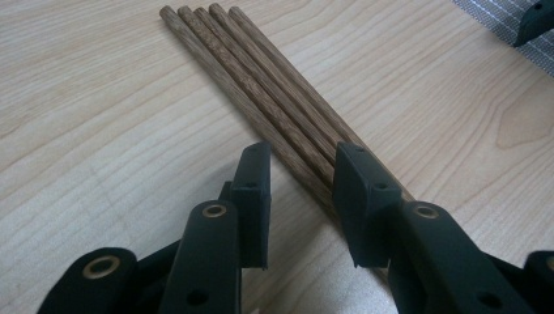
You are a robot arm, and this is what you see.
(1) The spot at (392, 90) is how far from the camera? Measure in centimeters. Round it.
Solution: Close to 15 cm.
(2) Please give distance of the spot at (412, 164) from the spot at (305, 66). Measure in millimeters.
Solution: 72 mm or so.
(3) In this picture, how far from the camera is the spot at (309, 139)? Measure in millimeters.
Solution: 125 mm.
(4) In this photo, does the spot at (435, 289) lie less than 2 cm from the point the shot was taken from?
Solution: no
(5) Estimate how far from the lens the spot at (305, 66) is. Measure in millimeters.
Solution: That's 147 mm.
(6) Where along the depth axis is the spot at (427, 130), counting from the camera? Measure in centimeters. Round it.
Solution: About 14 cm from the camera.
